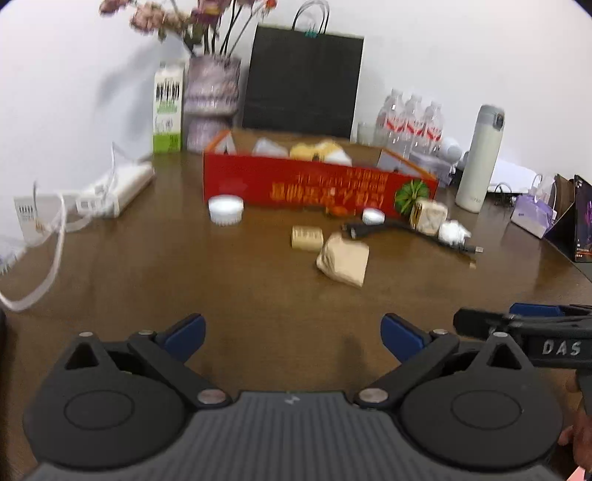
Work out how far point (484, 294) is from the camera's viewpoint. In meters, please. 0.246 m
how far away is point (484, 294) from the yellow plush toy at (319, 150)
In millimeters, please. 366 mm
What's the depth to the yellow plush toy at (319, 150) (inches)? 19.0 in
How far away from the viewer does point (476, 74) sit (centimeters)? 60.5 cm
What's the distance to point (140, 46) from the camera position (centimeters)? 52.6 cm
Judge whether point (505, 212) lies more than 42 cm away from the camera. Yes
